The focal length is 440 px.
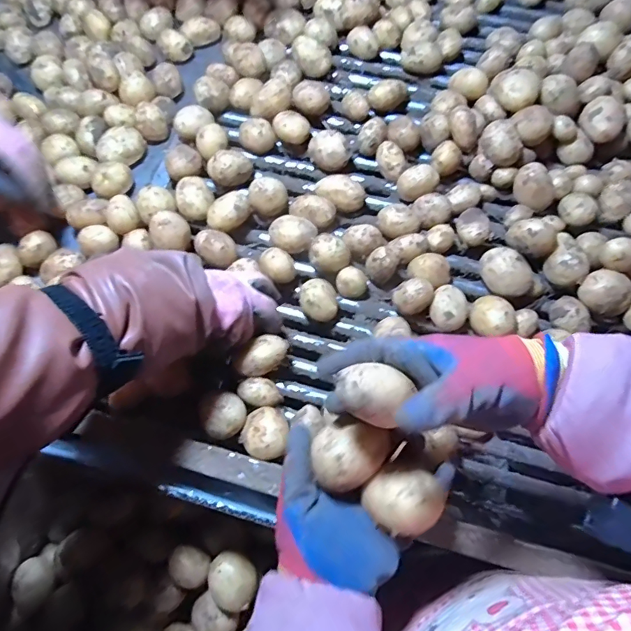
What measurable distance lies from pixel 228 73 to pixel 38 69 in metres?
0.288

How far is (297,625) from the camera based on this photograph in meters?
0.301

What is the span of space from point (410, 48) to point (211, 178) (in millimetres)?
357

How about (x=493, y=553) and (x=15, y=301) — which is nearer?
(x=15, y=301)

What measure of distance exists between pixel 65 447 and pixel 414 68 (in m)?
0.683

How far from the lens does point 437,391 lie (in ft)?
0.940

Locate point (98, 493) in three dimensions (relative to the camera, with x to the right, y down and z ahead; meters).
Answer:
(-0.257, 0.212, 0.527)

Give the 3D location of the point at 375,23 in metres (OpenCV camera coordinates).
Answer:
(0.093, -0.456, 0.694)

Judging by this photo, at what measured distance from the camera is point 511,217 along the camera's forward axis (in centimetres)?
57.1

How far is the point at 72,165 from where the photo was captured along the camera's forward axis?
0.599 metres

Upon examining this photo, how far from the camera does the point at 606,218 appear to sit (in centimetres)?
58.3

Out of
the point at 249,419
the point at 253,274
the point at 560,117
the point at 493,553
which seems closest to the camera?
the point at 493,553

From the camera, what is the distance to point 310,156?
2.060 feet

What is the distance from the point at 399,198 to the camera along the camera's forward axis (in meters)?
0.614

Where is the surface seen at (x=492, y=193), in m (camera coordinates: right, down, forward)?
(0.238, -0.164, 0.599)

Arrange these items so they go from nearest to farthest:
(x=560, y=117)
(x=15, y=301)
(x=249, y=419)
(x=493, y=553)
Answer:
(x=15, y=301) < (x=493, y=553) < (x=249, y=419) < (x=560, y=117)

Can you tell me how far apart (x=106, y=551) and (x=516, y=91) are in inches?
30.37

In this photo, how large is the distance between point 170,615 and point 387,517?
34.4 cm

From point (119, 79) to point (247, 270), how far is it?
14.36 inches

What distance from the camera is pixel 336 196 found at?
577mm

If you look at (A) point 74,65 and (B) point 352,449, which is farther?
(A) point 74,65

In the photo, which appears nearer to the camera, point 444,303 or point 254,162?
point 444,303

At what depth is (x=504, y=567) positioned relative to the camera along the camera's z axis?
0.400m
